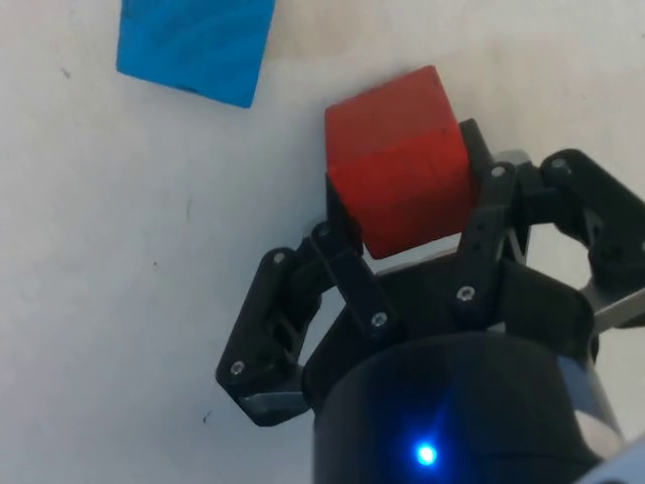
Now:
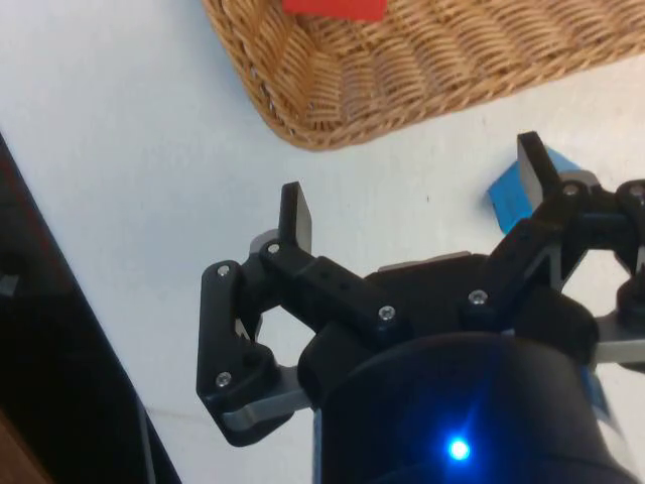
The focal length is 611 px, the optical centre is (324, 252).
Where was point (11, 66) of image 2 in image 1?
out of view
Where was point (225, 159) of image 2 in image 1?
out of view
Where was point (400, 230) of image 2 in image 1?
[67, 138]
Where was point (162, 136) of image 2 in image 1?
out of view
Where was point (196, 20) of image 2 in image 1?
out of view
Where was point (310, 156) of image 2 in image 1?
out of view
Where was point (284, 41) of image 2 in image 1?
out of view
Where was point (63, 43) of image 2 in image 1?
out of view
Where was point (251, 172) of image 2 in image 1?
out of view
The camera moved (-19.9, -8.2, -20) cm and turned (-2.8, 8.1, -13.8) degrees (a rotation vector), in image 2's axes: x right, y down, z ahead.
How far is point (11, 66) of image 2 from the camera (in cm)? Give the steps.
Same point in image 1: out of view, so can't triangulate
Depth ≈ 39.2 cm
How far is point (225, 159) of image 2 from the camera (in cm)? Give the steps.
Same point in image 1: out of view, so can't triangulate
Depth ≈ 43.0 cm
